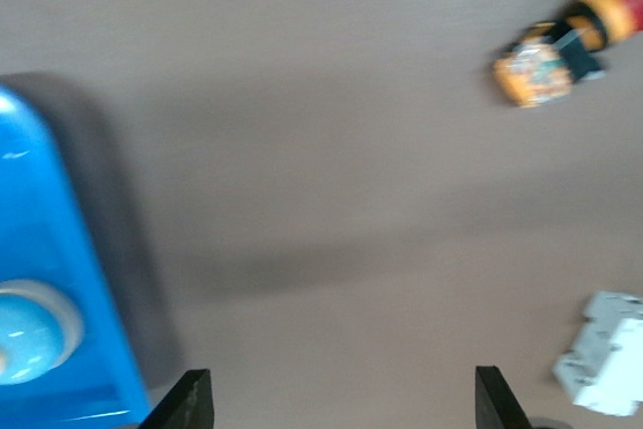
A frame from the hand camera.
What is the remaining forward travel for the fingers to reach the white breaker?
[a] 8 cm
[b] 12 cm
[c] 31 cm
[d] 20 cm

b

What is the remaining forward travel for the fingers to reach the bell?
[a] 20 cm
[b] 10 cm

b

which way to nudge the arm for the white breaker, left or right
[a] left
[b] right

b

What direction, left or right, puts the gripper in line with the bell?
[a] left
[b] right

a

